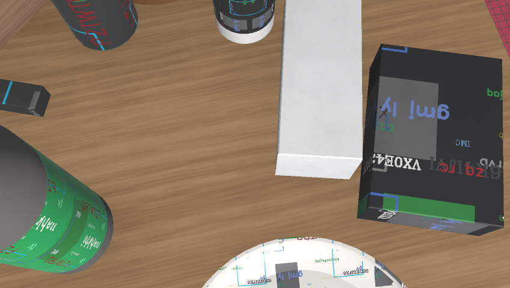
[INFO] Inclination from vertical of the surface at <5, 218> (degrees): 25°
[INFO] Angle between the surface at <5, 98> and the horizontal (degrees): 0°
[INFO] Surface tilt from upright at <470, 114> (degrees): 90°
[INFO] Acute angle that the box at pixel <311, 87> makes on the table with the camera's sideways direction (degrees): 86°
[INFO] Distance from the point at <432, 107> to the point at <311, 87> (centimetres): 8 cm
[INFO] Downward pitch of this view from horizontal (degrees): 71°
